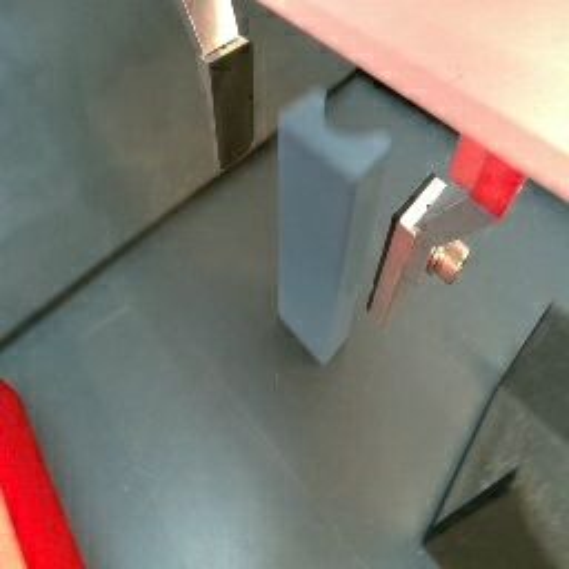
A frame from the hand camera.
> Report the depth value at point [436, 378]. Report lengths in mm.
That's 192 millimetres.
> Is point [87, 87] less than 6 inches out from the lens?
Nope.
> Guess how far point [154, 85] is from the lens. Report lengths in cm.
Around 23.2 centimetres.
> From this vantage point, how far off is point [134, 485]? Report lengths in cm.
Its depth is about 16.6 centimetres.
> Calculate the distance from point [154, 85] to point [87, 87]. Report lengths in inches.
Close to 1.6 inches.
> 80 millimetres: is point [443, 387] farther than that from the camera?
Yep.
